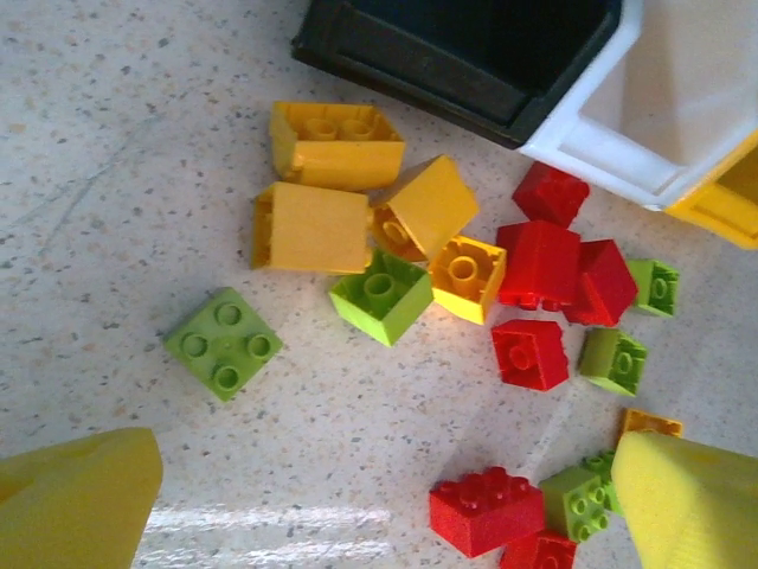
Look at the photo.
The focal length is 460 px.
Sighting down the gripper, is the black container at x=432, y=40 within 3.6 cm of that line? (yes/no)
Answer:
no
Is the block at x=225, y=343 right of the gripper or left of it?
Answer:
left
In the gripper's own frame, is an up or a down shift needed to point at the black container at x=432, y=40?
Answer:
up
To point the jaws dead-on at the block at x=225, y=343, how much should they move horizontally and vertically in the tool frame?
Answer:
5.9 cm left, then 2.4 cm down
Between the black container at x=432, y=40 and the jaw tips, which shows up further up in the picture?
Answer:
the black container at x=432, y=40
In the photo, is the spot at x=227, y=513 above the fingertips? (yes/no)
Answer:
no
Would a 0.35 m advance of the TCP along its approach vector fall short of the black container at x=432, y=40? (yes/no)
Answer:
no
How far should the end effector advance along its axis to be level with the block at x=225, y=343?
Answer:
7.3 cm
